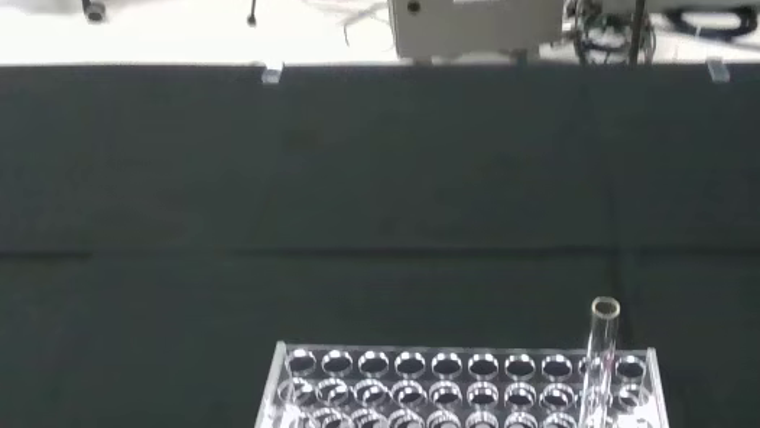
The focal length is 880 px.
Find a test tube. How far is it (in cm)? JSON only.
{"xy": [604, 307], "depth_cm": 50.6}
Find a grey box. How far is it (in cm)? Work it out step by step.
Pixel: (451, 10)
Opposite edges: (392, 13), (562, 13)
Apparent span = 562 - 392 = 170 px
Physical span ≈ 40.4 cm
Distance from the camera = focal length × physical span / apparent span = 880 × 40.4 / 170 = 209.1 cm
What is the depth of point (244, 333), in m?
0.690
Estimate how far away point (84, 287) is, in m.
0.730
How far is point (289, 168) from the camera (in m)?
0.854
